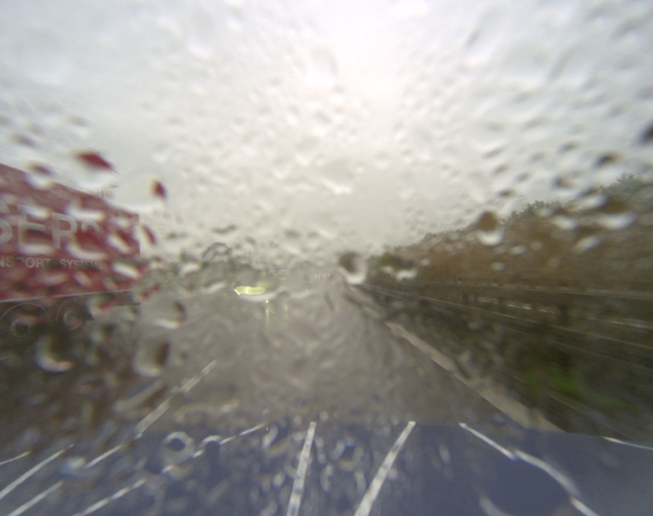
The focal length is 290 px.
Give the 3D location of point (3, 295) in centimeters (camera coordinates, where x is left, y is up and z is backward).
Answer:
(671, -78, -570)

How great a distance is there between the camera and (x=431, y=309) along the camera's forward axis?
774cm

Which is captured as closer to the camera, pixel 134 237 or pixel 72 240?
pixel 72 240

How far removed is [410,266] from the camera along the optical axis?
1145 cm

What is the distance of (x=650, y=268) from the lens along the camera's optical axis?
329 centimetres

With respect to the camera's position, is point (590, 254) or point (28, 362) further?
point (28, 362)

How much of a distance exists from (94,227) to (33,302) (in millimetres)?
2857

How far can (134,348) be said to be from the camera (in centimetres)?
656

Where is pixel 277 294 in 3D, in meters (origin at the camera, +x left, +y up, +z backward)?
(4.11, -3.09, -23.75)

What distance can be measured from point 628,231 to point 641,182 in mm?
44611

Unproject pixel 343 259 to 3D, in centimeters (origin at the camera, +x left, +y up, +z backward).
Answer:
(-21, -3, -368)

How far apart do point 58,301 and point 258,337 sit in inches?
200

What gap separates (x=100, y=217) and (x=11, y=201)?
2.50 metres

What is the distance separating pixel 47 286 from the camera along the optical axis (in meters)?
6.73

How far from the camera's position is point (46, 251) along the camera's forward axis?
22.2 feet

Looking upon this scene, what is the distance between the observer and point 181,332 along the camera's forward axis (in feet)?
25.1

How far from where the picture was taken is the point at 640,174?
111ft

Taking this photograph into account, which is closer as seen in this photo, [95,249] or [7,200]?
[7,200]

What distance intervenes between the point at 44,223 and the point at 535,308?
10.2 m

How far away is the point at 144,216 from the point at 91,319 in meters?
4.32

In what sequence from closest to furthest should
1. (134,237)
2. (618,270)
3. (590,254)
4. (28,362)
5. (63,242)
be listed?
(618,270) < (590,254) < (28,362) < (63,242) < (134,237)

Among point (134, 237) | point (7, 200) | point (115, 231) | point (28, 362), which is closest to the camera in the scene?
point (28, 362)

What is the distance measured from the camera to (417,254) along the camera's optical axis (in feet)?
37.3
